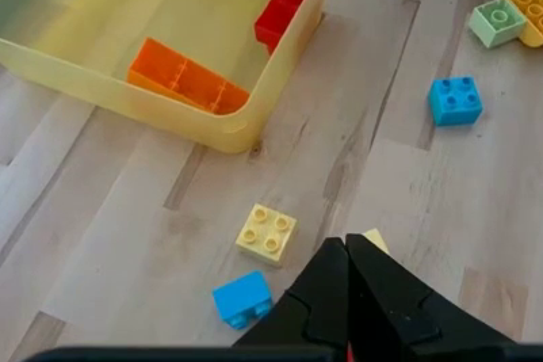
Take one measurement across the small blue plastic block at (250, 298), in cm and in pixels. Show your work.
Actual size ~ 3.1 cm
Endpoints: (220, 312), (268, 290)
Apparent size = sqrt((268 - 220)**2 + (312 - 290)**2) = 53 px
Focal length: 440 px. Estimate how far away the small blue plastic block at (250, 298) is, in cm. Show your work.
Distance from the camera = focal length * actual size / apparent size = 440 * 3.1 / 53 = 25.7 cm
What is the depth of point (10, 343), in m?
0.285
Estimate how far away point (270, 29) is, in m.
0.347
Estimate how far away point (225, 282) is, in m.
0.301
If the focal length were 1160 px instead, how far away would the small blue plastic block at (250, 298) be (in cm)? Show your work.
Distance from the camera = focal length * actual size / apparent size = 1160 * 3.1 / 53 = 67.8 cm
